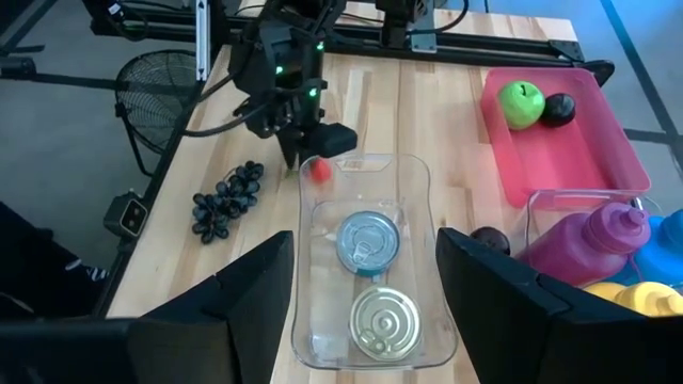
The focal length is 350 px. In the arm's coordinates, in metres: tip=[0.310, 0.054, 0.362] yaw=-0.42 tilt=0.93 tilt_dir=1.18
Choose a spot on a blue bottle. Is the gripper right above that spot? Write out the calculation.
Blue bottle: pixel (657, 257)
Going straight down, the gripper lands at: (359, 368)
Error right in the image ≈ 0.311 m
Error up in the image ≈ 0.091 m
Image right, in the arm's axes = (cos(yaw), sin(yaw)) = (cos(-0.42), sin(-0.42)) = (0.913, -0.408)
Image up, in the arm's axes = (-sin(yaw), cos(yaw)) = (0.408, 0.913)
Move = error right × image right + error up × image up = 0.311 × (0.913, -0.408) + 0.091 × (0.408, 0.913) = (0.321, -0.044) m
Goal = tip + move = (0.310, 0.054) + (0.321, -0.044) = (0.631, 0.010) m
Distance to move = √(0.321² + (-0.044)²) = 0.324 m
Lined up (within 0.02 m)? 0.324 ≥ 0.02, so no
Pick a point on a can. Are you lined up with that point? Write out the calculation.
Can: pixel (385, 325)
Going straight down, the gripper lands at: (359, 368)
Error right in the image ≈ 0.033 m
Error up in the image ≈ 0.042 m
Image right, in the arm's axes = (cos(yaw), sin(yaw)) = (cos(-0.42), sin(-0.42)) = (0.913, -0.408)
Image up, in the arm's axes = (-sin(yaw), cos(yaw)) = (0.408, 0.913)
Move = error right × image right + error up × image up = 0.033 × (0.913, -0.408) + 0.042 × (0.408, 0.913) = (0.047, 0.025) m
Goal = tip + move = (0.310, 0.054) + (0.047, 0.025) = (0.357, 0.079) m
Distance to move = √(0.047² + 0.025²) = 0.053 m
Lined up (within 0.02 m)? 0.053 ≥ 0.02, so no
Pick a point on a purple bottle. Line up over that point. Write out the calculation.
Purple bottle: pixel (580, 252)
Going straight down, the gripper lands at: (359, 368)
Error right in the image ≈ 0.231 m
Error up in the image ≈ 0.096 m
Image right, in the arm's axes = (cos(yaw), sin(yaw)) = (cos(-0.42), sin(-0.42)) = (0.913, -0.408)
Image up, in the arm's axes = (-sin(yaw), cos(yaw)) = (0.408, 0.913)
Move = error right × image right + error up × image up = 0.231 × (0.913, -0.408) + 0.096 × (0.408, 0.913) = (0.250, -0.007) m
Goal = tip + move = (0.310, 0.054) + (0.250, -0.007) = (0.560, 0.047) m
Distance to move = √(0.250² + (-0.007)²) = 0.250 m
Lined up to begin with (within 0.02 m)? 0.250 ≥ 0.02, so no
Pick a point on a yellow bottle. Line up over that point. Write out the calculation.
Yellow bottle: pixel (648, 298)
Going straight down, the gripper lands at: (359, 368)
Error right in the image ≈ 0.245 m
Error up in the image ≈ 0.037 m
Image right, in the arm's axes = (cos(yaw), sin(yaw)) = (cos(-0.42), sin(-0.42)) = (0.913, -0.408)
Image up, in the arm's axes = (-sin(yaw), cos(yaw)) = (0.408, 0.913)
Move = error right × image right + error up × image up = 0.245 × (0.913, -0.408) + 0.037 × (0.408, 0.913) = (0.239, -0.066) m
Goal = tip + move = (0.310, 0.054) + (0.239, -0.066) = (0.549, -0.012) m
Distance to move = √(0.239² + (-0.066)²) = 0.248 m
Lined up to begin with (within 0.02 m)? 0.248 ≥ 0.02, so no
